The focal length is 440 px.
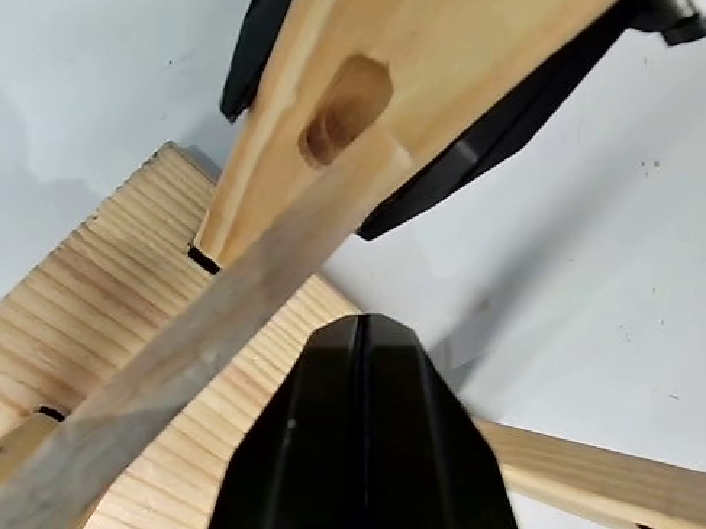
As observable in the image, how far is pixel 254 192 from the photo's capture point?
0.132 meters

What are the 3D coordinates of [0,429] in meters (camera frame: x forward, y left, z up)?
(0.160, 0.126, -0.060)

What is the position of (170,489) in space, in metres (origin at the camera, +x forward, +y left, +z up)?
(0.176, 0.074, -0.091)

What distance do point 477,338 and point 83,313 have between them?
0.206 meters

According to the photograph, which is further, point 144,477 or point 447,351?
point 447,351

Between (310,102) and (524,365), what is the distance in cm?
24.6

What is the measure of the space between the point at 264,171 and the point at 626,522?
0.556 feet

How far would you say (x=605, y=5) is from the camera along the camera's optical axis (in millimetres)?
61

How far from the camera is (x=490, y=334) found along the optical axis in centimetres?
27.3

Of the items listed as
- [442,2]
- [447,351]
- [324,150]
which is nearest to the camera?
[442,2]

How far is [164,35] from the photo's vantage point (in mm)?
210

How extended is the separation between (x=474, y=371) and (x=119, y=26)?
250mm

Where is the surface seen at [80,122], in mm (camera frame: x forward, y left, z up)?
(194, 112, 58)

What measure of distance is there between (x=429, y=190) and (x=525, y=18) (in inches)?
2.26

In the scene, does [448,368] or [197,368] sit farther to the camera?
[448,368]

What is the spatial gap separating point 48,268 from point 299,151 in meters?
0.122

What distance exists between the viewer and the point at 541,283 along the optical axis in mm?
292

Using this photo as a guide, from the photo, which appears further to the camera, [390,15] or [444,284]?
[444,284]

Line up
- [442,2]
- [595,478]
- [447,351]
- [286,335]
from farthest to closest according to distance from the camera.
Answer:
[447,351] > [286,335] > [595,478] > [442,2]

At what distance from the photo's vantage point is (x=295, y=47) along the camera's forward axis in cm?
8.6

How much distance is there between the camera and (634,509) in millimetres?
141

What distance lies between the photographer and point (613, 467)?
0.527ft

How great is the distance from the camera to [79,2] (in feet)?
0.649
